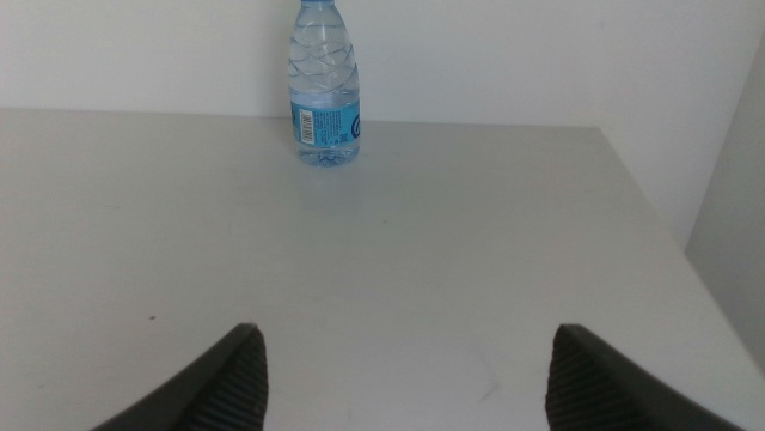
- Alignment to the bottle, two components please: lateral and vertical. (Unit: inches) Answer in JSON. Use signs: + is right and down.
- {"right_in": -2.3, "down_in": -0.2}
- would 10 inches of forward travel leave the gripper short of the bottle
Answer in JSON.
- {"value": true}
